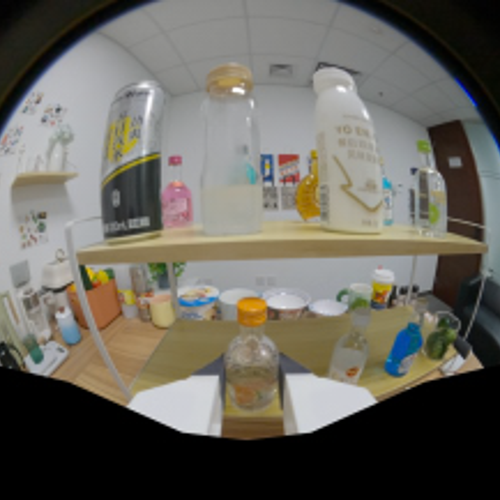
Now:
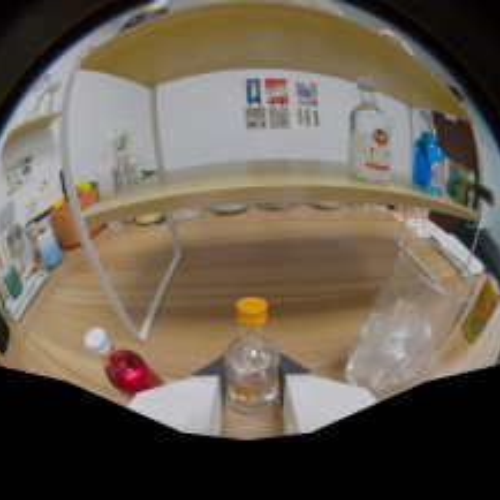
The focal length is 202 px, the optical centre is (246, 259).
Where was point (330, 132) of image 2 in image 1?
hidden
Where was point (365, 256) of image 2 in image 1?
hidden
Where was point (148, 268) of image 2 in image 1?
hidden
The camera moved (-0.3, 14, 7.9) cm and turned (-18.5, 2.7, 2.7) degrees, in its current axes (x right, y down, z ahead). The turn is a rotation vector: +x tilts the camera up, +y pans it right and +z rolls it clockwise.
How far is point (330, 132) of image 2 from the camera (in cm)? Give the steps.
Same point in image 1: hidden, so can't triangulate
Depth by eye ≈ 154.7 cm
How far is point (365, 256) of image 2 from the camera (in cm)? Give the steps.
Same point in image 1: hidden, so can't triangulate
Depth by eye ≈ 32.2 cm
